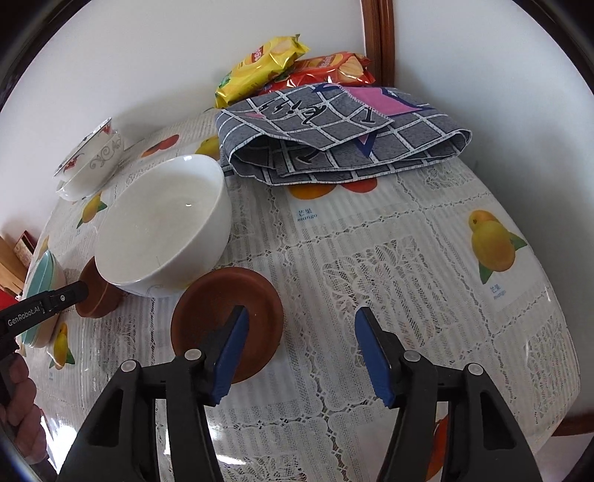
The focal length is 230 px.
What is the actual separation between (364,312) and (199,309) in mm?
99

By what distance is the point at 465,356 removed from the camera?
0.362 feet

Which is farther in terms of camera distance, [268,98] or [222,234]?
[268,98]

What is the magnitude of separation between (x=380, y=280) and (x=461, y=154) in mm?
361

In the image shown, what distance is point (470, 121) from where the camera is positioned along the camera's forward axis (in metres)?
0.263

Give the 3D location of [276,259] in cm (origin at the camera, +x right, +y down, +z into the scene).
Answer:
(-1.9, 0.5, 17.0)

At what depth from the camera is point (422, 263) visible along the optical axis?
5.98 inches

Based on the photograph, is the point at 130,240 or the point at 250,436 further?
the point at 130,240

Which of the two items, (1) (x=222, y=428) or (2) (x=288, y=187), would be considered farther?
(2) (x=288, y=187)

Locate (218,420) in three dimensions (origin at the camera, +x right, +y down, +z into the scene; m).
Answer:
(-0.053, 0.107, 0.110)

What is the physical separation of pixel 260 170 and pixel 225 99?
25.0cm

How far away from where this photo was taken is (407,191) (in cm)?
19.1

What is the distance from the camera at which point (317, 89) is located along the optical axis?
0.779ft

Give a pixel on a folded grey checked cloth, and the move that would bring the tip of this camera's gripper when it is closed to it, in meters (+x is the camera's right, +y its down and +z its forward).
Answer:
[334, 134], offset (0.032, -0.156, 0.078)

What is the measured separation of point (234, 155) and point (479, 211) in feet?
0.746

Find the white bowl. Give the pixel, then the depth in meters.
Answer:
(163, 226), 0.184 meters

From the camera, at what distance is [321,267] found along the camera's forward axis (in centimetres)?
16.2

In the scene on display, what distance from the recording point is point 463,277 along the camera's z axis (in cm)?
14.0

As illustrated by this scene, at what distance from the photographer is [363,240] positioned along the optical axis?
168 mm
